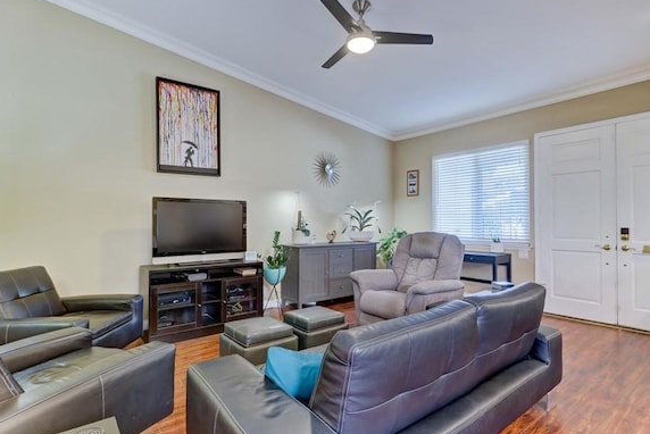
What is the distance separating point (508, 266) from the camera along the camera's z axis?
471 cm

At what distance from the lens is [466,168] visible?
207 inches

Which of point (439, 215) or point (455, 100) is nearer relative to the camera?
point (455, 100)

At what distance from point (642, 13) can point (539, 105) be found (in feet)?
5.56

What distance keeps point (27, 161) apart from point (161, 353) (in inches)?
97.9

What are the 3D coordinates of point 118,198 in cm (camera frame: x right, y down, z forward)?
(-208, -18, 341)

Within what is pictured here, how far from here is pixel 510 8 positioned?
283cm

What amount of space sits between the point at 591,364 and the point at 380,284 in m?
1.88

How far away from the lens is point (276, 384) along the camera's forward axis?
1.18 meters

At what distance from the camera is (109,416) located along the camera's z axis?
1.41m

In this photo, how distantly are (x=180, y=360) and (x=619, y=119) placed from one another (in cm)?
521

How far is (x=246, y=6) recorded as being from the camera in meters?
3.00

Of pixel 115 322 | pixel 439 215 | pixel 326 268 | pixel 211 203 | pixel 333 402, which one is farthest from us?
pixel 439 215

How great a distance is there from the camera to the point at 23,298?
8.17ft

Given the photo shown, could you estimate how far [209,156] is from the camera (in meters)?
3.97

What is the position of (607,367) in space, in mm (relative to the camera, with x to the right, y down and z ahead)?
(2295, 1227, 2701)

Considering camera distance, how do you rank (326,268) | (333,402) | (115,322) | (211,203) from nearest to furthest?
(333,402) < (115,322) < (211,203) < (326,268)

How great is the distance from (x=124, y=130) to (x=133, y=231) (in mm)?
1033

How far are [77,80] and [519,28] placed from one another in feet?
13.5

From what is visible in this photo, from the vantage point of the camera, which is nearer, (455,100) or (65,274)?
(65,274)

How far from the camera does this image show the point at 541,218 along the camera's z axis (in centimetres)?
439

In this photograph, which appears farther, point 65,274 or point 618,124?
point 618,124

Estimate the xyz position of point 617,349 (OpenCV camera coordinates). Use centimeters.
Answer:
(272, 123, 310)
